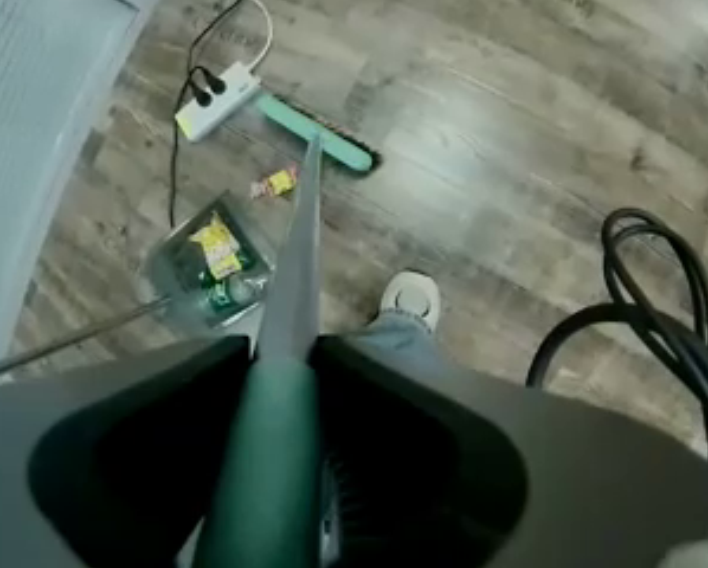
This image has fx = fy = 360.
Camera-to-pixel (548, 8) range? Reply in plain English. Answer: The depth of pixel (548, 8) is 23.4 inches.
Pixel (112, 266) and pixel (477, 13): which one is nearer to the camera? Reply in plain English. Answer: Out of pixel (112, 266) and pixel (477, 13), closest to the camera is pixel (477, 13).
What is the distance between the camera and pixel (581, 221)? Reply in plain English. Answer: Seen from the camera, pixel (581, 221) lies at a depth of 27.1 inches.
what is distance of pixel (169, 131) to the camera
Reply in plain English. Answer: Along the camera's viewing axis, pixel (169, 131) is 28.7 inches out.
